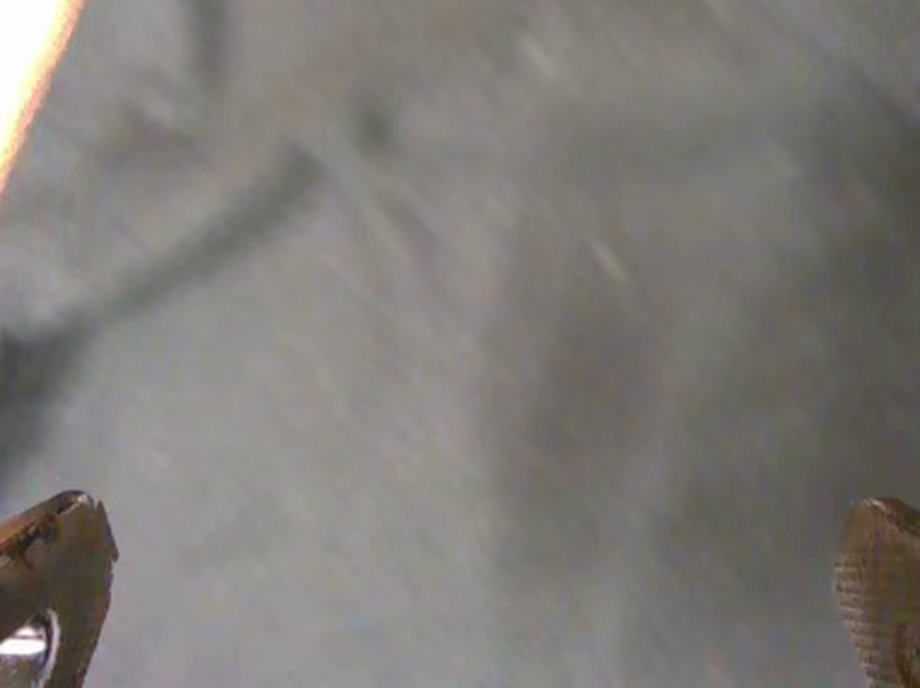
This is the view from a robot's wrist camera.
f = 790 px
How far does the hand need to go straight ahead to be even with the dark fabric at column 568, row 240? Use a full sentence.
Along where the gripper points, the separation between its tips and the dark fabric at column 568, row 240 is 9.1 centimeters.

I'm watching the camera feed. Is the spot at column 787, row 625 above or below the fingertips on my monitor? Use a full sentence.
The spot at column 787, row 625 appears below the fingertips in the frame.

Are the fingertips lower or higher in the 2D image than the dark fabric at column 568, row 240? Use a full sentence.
In the 2D image, the fingertips appear lower than the dark fabric at column 568, row 240.

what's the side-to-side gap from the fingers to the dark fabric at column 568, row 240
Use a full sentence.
Seen from the wrist camera, the dark fabric at column 568, row 240 is offset from the fingertips by 2.1 centimeters to the right.

